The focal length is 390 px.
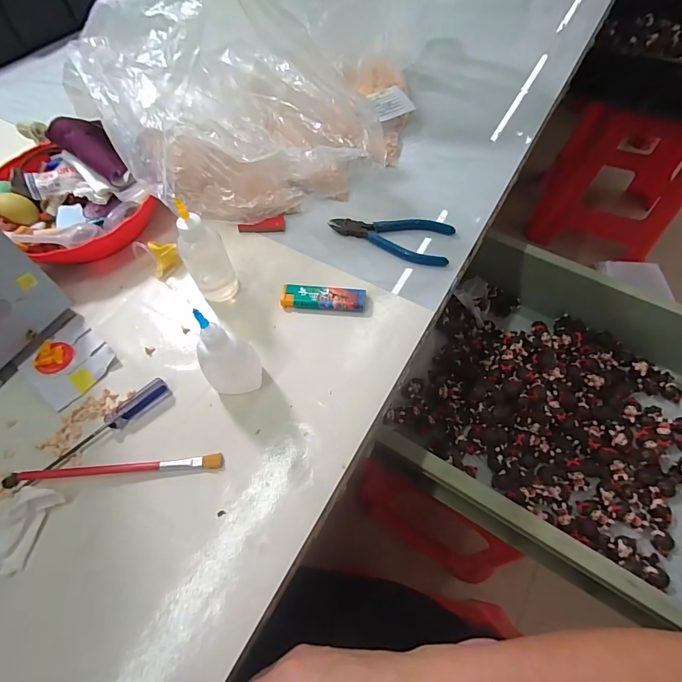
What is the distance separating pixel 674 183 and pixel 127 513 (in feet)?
4.932

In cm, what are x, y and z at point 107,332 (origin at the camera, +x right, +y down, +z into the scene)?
(-21.4, -0.8, 35.8)

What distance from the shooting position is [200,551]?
27.1 cm

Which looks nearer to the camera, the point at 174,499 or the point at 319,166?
the point at 174,499

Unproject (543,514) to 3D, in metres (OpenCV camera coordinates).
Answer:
(0.272, 0.233, 0.524)

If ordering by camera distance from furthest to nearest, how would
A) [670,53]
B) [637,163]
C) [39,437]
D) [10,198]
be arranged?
[637,163] > [670,53] > [10,198] > [39,437]

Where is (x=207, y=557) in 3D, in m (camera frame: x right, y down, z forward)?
(-0.092, 0.149, 0.269)

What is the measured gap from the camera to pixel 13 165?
0.418 meters

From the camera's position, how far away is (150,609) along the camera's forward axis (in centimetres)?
25.7

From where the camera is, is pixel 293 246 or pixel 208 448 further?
pixel 293 246

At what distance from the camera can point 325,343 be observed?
0.348 metres

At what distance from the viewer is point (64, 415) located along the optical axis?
317 mm

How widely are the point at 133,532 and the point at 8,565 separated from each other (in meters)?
0.079

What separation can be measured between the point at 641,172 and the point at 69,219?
1759mm

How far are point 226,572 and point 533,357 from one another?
0.517 m

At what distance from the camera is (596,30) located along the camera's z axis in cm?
64.4

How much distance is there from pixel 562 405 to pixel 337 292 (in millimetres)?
407

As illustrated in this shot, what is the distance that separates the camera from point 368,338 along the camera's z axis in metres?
0.352

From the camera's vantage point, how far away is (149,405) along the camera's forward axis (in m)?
0.321

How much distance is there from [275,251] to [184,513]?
0.253m

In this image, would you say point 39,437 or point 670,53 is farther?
point 670,53

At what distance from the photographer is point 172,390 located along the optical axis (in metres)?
0.328

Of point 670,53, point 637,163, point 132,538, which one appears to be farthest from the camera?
point 637,163
